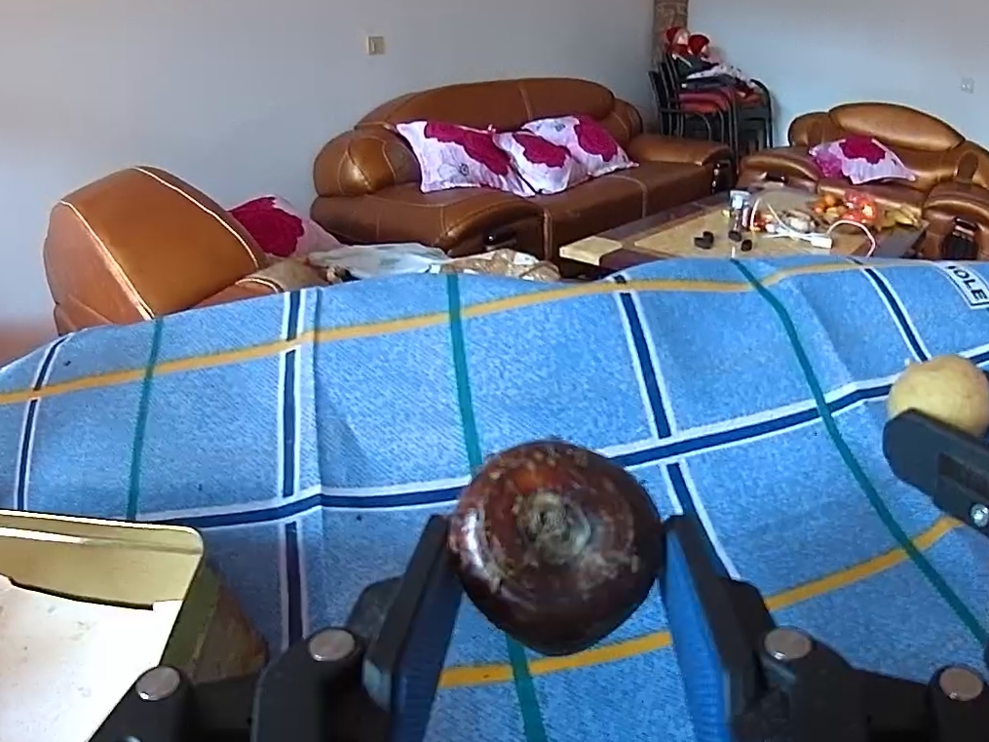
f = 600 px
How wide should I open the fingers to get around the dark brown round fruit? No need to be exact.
39 millimeters

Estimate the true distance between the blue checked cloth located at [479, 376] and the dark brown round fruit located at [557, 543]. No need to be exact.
152 millimeters

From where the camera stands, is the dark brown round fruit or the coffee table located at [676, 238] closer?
The dark brown round fruit

